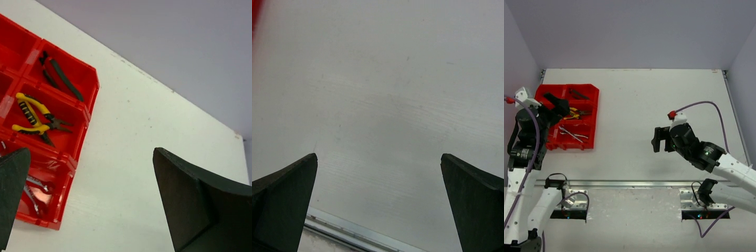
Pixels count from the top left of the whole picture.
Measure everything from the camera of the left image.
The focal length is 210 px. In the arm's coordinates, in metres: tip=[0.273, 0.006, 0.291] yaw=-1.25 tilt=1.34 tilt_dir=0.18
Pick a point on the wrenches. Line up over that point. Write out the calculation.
Wrenches: pixel (30, 193)
Going straight down, the gripper lands at: (17, 193)
Gap right in the image ≈ 0.022 m
Gap up in the image ≈ 0.000 m
Image right, in the arm's axes = (cos(yaw), sin(yaw)) = (cos(-1.25), sin(-1.25)) = (0.315, -0.949)
Image up, in the arm's axes = (-sin(yaw), cos(yaw)) = (0.949, 0.315)
Move = gap right * image right + gap up * image up = 0.022 * (0.315, -0.949) + 0.000 * (0.949, 0.315) = (0.007, -0.021) m
Goal = tip + move = (0.273, 0.006) + (0.007, -0.021) = (0.280, -0.015) m
Length of the move = sqrt(0.007^2 + (-0.021)^2) = 0.022 m
Already lined up (within 0.02 m)? 0.022 >= 0.02, so no
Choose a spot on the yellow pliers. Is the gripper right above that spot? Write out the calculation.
Yellow pliers: pixel (32, 118)
Going straight down, the gripper lands at: (17, 193)
Gap right in the image ≈ 0.000 m
Gap up in the image ≈ 0.136 m
Image right, in the arm's axes = (cos(yaw), sin(yaw)) = (cos(-1.25), sin(-1.25)) = (0.315, -0.949)
Image up, in the arm's axes = (-sin(yaw), cos(yaw)) = (0.949, 0.315)
Move = gap right * image right + gap up * image up = 0.000 * (0.315, -0.949) + 0.136 * (0.949, 0.315) = (0.129, 0.043) m
Goal = tip + move = (0.273, 0.006) + (0.129, 0.043) = (0.402, 0.049) m
Length of the move = sqrt(0.129^2 + 0.043^2) = 0.136 m
Lined up (within 0.02 m)? 0.136 >= 0.02, so no
